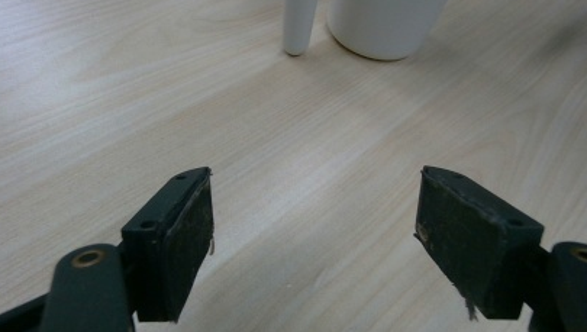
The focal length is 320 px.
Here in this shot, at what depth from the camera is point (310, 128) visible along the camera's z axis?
0.567 ft

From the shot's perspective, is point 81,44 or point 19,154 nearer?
point 19,154

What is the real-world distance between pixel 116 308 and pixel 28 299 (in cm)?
9.3

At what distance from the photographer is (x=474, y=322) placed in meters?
0.127

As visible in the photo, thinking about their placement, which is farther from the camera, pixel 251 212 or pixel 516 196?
pixel 516 196

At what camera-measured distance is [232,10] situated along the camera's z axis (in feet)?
0.737

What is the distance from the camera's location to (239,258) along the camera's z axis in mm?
130

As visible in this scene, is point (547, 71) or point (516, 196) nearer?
point (516, 196)

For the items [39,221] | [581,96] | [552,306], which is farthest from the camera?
[581,96]

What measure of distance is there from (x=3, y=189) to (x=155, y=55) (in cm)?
10.4

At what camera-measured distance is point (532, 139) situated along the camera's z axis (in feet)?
0.621

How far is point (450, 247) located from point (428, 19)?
164mm

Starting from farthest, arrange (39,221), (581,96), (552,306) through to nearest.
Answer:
(581,96), (39,221), (552,306)

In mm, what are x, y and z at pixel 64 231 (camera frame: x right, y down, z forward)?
(-93, 27, 127)

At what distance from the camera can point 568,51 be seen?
24.9 cm

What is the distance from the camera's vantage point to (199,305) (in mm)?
118

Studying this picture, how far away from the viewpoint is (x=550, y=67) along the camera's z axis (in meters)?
0.234

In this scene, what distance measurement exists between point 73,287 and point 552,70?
1.002ft

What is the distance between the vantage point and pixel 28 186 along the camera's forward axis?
13.5 centimetres

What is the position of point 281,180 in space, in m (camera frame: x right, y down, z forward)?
(-0.006, 0.007, 0.152)

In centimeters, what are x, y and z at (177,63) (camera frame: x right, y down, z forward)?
(-7.0, -6.2, 18.8)

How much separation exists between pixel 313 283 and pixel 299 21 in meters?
0.142

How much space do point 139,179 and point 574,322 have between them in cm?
15.0
